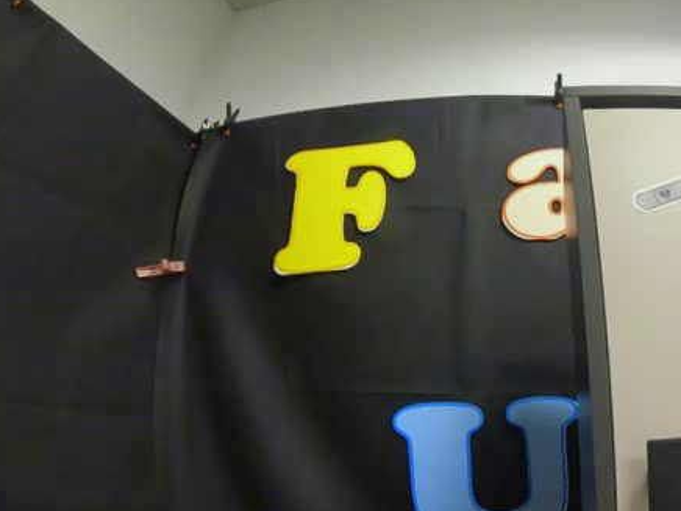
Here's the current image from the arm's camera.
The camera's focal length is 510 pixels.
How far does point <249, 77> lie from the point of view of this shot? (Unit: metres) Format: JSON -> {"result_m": 1.313}
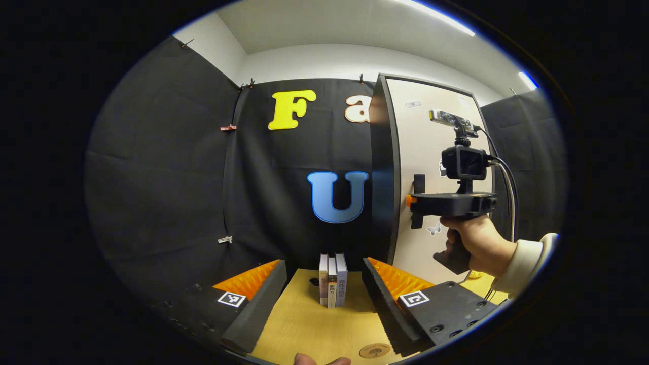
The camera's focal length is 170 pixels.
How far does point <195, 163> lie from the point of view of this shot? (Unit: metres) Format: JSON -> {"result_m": 0.562}
